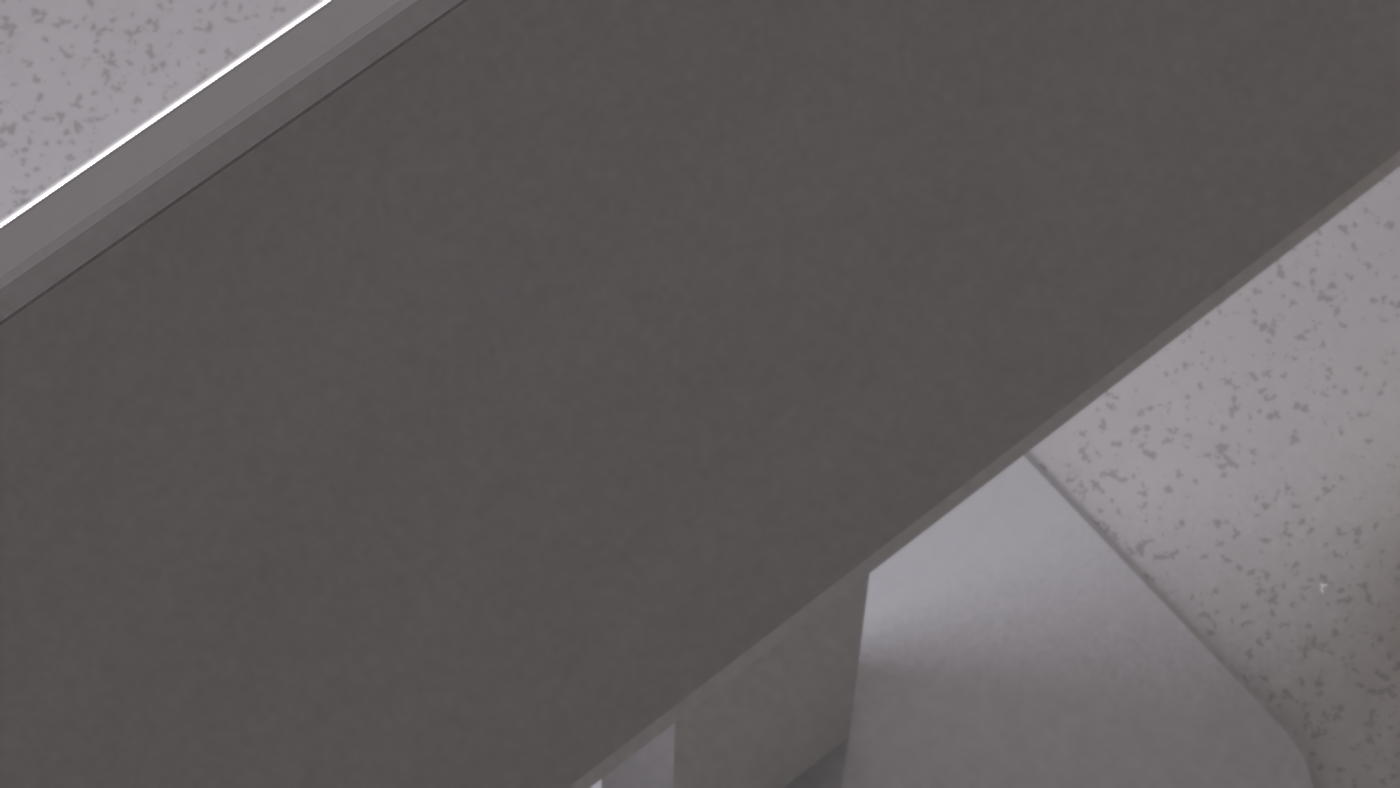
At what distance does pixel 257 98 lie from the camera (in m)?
0.630

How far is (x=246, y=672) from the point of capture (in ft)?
2.551

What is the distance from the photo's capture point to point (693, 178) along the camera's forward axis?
2.466 ft

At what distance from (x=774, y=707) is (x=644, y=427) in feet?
0.747

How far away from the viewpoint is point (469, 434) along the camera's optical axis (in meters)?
0.767

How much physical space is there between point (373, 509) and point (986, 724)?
36.2 cm

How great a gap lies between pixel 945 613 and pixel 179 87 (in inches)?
9.53

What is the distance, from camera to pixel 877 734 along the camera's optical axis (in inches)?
43.18

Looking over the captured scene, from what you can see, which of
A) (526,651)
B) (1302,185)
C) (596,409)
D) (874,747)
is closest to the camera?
(596,409)

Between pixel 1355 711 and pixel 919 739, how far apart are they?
0.106 metres

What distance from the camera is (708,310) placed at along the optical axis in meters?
0.800

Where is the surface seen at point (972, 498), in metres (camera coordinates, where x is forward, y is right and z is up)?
(1.124, 0.066, -0.025)

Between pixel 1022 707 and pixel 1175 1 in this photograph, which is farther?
pixel 1022 707

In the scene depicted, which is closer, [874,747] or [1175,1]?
[1175,1]

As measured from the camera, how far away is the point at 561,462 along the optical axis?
80.5 centimetres

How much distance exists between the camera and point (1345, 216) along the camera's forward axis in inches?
46.13

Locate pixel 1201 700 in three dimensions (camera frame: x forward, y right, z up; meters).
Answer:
(1.102, 0.119, -0.073)

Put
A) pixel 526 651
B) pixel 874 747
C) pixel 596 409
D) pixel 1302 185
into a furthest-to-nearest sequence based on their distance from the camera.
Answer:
pixel 874 747, pixel 1302 185, pixel 526 651, pixel 596 409

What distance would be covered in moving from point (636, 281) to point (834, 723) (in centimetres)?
32.9

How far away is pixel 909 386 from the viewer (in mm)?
903

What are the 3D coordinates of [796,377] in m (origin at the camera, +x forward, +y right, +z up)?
(0.855, 0.018, 0.003)

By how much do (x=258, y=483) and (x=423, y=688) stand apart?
0.417 feet
